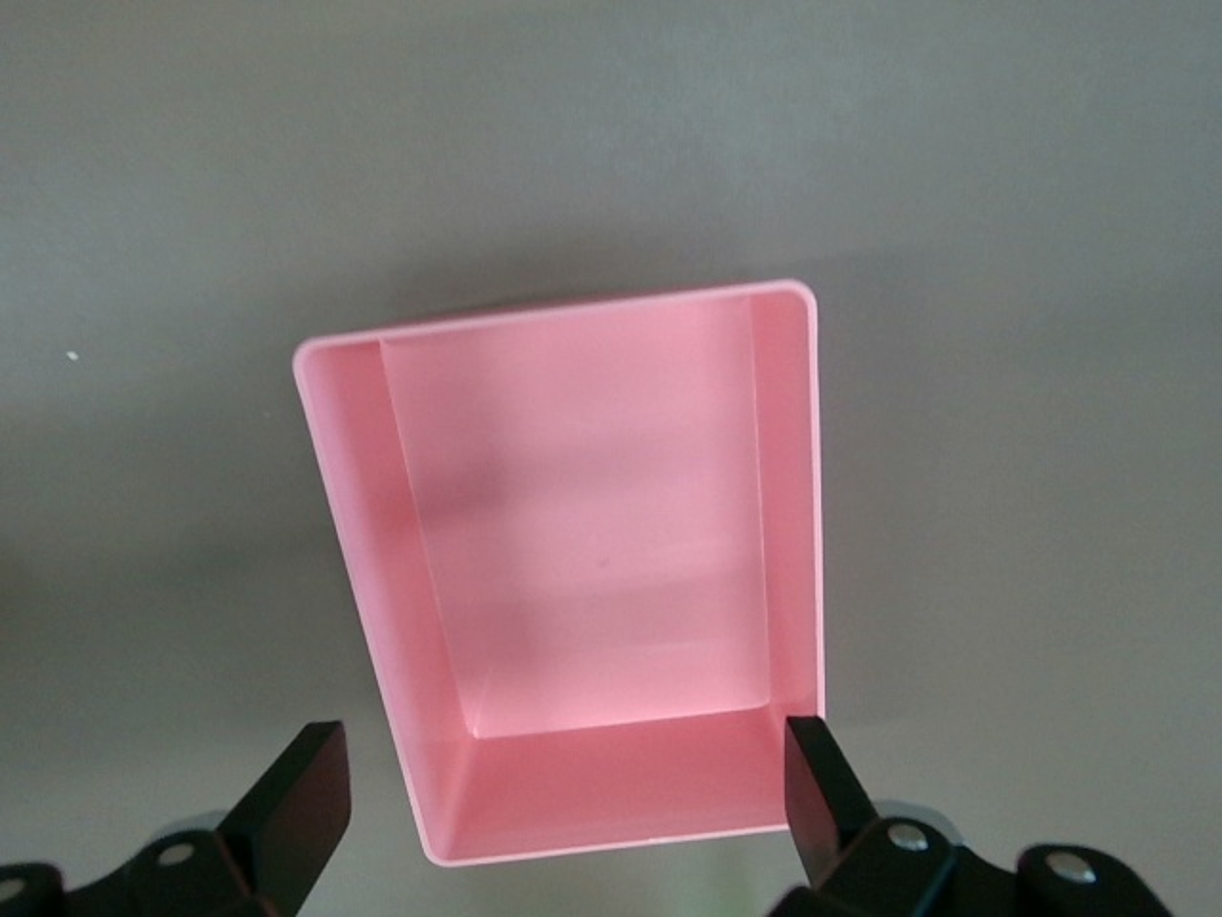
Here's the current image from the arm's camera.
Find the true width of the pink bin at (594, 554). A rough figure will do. 24 centimeters
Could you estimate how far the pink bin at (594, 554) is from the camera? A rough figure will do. 48 centimeters
